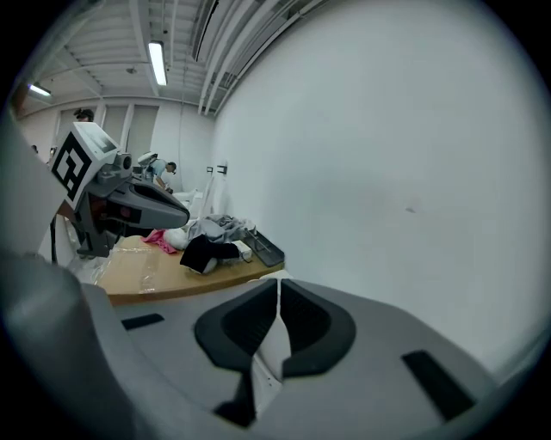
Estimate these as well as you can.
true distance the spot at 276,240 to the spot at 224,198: 112 cm.
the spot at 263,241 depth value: 75 cm.
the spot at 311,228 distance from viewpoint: 51 cm.
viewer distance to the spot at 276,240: 69 cm.
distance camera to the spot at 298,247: 56 cm.
